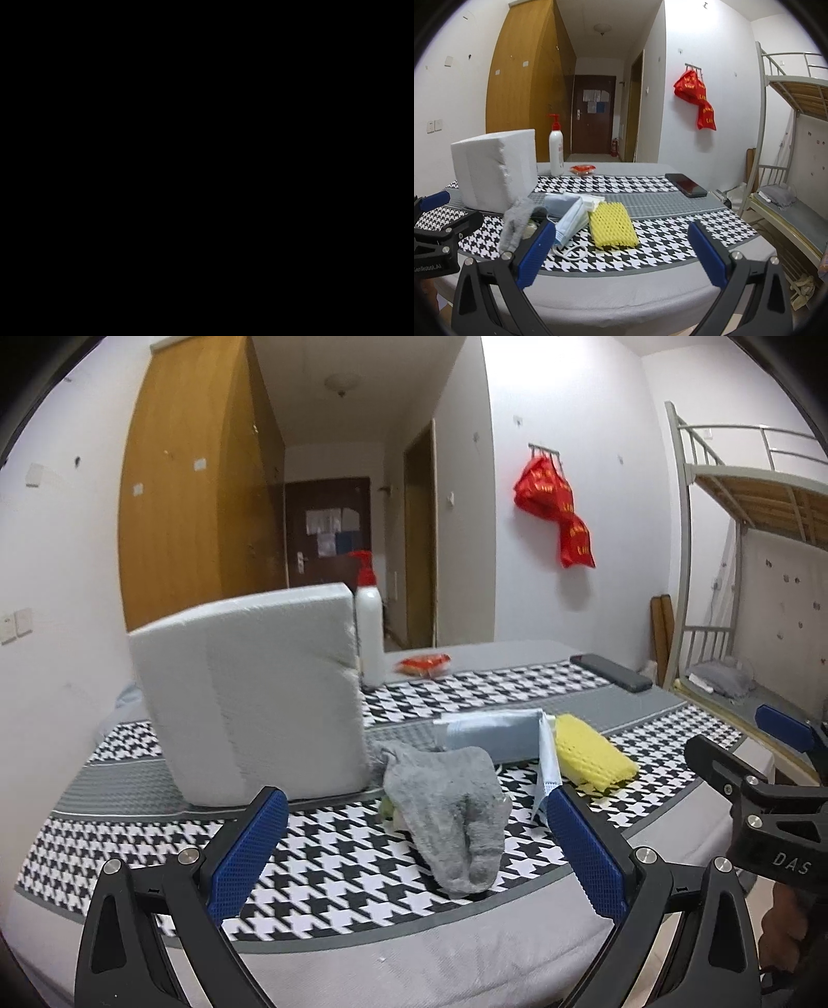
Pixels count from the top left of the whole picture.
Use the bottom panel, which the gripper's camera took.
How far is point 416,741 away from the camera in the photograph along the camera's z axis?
0.333 metres

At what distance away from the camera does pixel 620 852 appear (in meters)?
0.065

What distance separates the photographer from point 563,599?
1527 millimetres

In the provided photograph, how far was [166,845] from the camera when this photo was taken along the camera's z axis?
179 mm

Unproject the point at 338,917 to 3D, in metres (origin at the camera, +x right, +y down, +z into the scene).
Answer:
(-0.046, 0.131, 0.151)

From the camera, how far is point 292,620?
189mm

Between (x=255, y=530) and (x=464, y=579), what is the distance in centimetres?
146.2

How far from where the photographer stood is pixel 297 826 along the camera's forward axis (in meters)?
0.221

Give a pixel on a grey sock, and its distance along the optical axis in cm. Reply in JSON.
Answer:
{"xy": [451, 812], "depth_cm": 18.4}

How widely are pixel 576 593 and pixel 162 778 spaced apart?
1.841m

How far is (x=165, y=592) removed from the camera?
1069mm

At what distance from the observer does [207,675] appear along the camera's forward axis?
184 mm

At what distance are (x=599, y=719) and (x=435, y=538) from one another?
6.697 feet

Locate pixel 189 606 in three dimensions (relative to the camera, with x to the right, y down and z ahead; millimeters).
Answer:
(-1029, -404, 1140)

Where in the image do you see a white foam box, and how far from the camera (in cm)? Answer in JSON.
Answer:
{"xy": [249, 693], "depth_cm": 19.8}

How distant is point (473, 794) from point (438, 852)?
0.041 m

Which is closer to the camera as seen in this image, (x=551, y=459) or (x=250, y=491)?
(x=551, y=459)

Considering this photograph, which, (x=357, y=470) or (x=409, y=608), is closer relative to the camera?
(x=409, y=608)

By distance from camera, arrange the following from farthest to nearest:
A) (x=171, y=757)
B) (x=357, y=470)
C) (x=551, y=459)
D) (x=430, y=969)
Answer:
(x=357, y=470) → (x=551, y=459) → (x=171, y=757) → (x=430, y=969)
